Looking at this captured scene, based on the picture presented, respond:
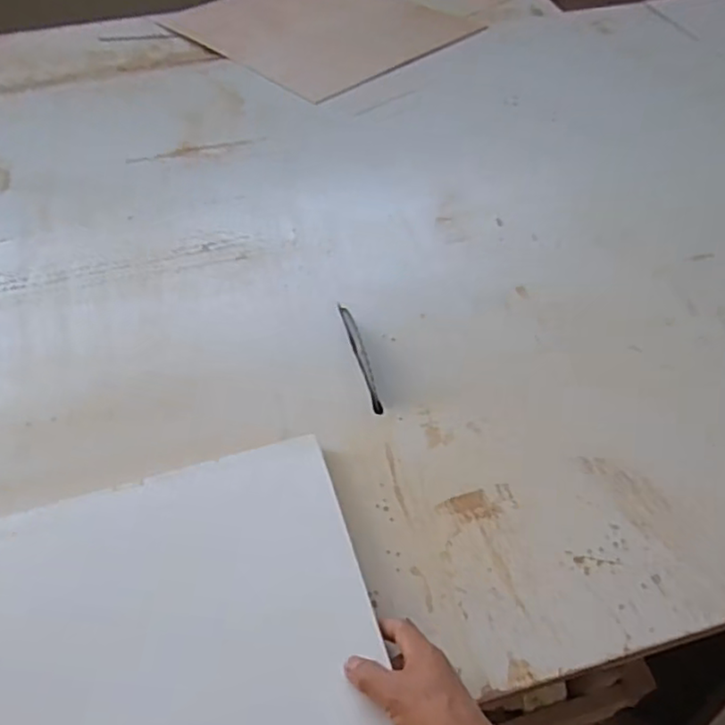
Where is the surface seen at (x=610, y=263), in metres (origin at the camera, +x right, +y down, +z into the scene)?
(0.322, -0.128, 0.822)

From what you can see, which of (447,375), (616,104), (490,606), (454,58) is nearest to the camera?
(490,606)

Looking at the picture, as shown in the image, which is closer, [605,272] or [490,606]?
[490,606]

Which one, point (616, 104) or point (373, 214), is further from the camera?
point (616, 104)

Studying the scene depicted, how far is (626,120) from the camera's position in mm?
1056

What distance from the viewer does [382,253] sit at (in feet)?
2.823

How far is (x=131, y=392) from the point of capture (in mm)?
725

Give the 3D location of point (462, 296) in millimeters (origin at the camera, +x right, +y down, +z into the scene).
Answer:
(127, -83, 801)

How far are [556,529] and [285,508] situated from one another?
25.5 centimetres

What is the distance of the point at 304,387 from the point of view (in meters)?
0.714

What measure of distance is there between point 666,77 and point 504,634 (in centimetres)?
101.5

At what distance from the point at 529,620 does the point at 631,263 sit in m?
0.492

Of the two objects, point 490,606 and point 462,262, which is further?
point 462,262

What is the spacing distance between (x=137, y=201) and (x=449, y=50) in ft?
2.188

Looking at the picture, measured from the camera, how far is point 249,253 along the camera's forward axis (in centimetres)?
86.7

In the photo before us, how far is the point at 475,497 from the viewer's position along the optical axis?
61.7cm

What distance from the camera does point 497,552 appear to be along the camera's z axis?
0.582m

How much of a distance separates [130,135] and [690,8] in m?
1.115

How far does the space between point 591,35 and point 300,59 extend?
2.302 ft

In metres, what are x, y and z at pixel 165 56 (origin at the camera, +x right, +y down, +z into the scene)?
(-0.406, -0.631, 1.305)

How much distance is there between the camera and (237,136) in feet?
3.531

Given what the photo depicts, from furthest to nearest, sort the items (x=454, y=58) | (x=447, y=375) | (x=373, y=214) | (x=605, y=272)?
(x=454, y=58), (x=373, y=214), (x=605, y=272), (x=447, y=375)

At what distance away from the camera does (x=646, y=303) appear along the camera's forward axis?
0.767 m
